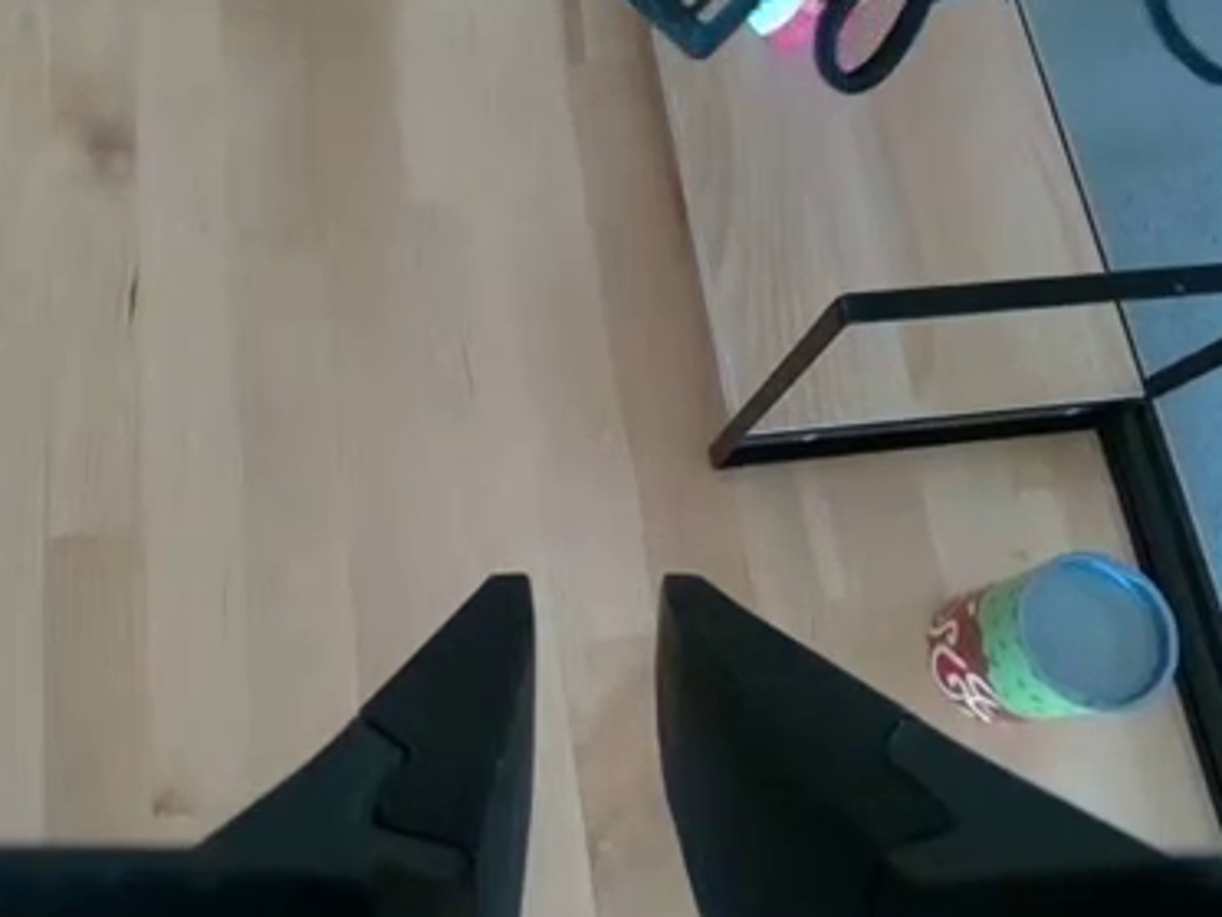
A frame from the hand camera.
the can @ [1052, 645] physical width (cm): 6.1
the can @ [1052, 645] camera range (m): 0.424
